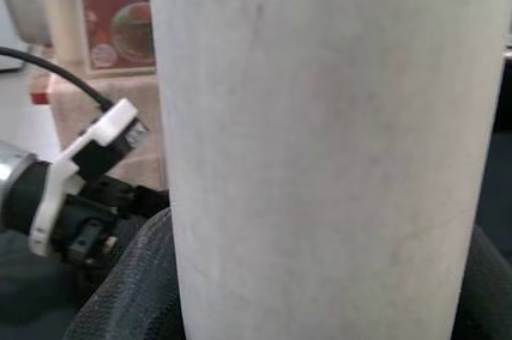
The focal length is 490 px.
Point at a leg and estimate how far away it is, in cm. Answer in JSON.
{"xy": [338, 156], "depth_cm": 5.0}
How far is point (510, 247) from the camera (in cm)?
33.3
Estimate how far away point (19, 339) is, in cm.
26.7
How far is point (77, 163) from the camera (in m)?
0.280
